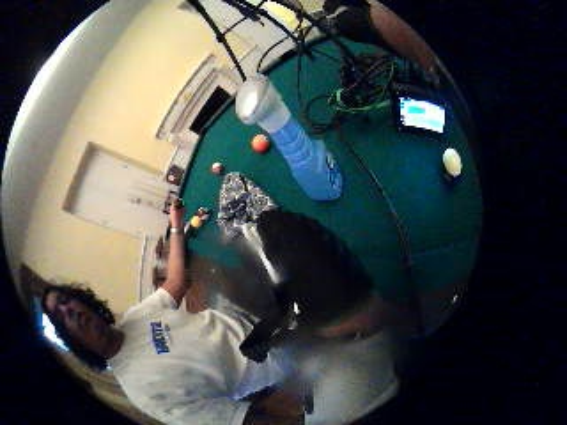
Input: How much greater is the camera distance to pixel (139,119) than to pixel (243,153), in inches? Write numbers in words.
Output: fifty-five inches
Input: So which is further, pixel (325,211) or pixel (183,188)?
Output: pixel (183,188)
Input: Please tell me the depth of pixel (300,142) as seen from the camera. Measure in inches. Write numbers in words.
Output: six inches
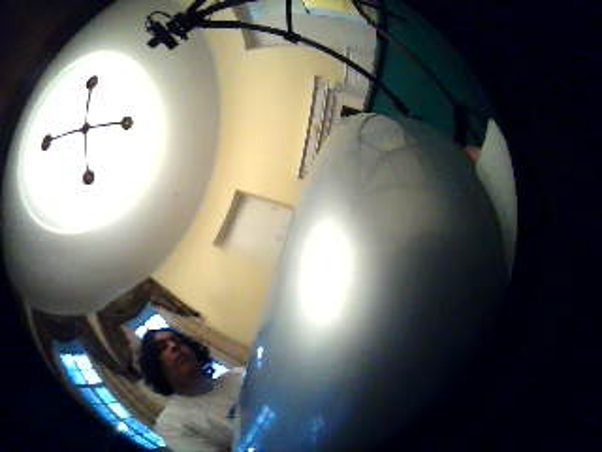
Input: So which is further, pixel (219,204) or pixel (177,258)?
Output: pixel (219,204)
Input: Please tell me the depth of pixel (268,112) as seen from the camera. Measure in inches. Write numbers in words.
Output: one hundred five inches
